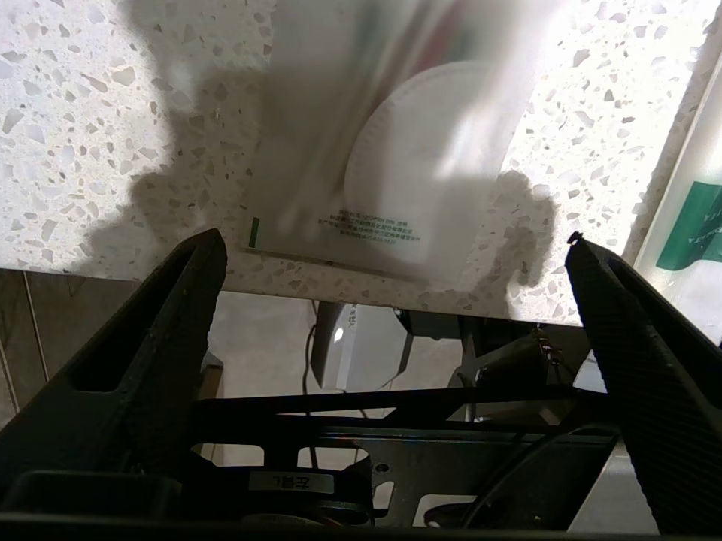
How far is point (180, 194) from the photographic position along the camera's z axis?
0.141 metres

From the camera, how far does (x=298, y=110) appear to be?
5.07 inches

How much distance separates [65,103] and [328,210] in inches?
2.90

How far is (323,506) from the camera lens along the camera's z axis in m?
0.227

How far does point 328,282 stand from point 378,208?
0.033 metres

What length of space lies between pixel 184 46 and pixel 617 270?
0.117 m

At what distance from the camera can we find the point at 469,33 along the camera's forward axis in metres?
0.122

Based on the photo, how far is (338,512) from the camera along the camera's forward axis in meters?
0.228

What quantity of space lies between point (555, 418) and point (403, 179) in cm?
16.6

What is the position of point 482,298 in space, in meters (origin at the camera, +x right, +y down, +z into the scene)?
(0.041, 0.010, 0.166)

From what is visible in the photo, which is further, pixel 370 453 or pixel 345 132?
pixel 370 453

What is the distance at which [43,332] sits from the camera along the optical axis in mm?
580

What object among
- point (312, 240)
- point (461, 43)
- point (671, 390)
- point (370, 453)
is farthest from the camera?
point (370, 453)

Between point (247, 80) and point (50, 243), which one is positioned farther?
point (50, 243)

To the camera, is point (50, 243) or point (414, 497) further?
point (414, 497)

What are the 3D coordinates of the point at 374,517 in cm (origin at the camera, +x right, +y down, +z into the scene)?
(0.7, 13.3, 26.1)

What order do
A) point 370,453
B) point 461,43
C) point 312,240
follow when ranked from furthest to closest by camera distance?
point 370,453
point 312,240
point 461,43

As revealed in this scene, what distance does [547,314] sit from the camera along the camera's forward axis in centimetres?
17.2

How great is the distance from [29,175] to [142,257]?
0.037 m

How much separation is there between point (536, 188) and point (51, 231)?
0.475 ft

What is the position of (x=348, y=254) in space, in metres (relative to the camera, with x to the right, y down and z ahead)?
(-0.004, -0.005, 0.149)

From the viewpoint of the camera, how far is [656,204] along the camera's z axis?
152 millimetres

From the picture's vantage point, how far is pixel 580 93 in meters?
0.132
